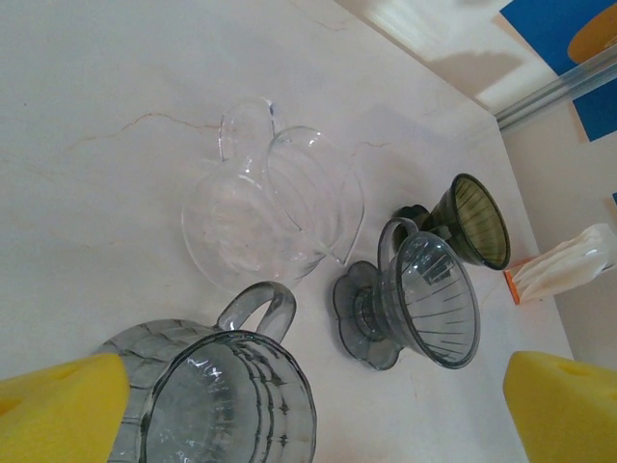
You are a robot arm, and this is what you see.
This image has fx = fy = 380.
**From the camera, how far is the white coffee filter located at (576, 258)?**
52.5 centimetres

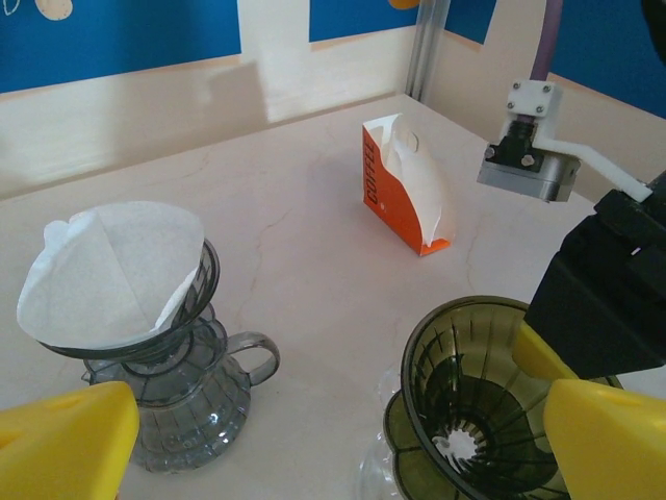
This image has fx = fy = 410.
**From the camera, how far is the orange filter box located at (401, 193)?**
48.3 centimetres

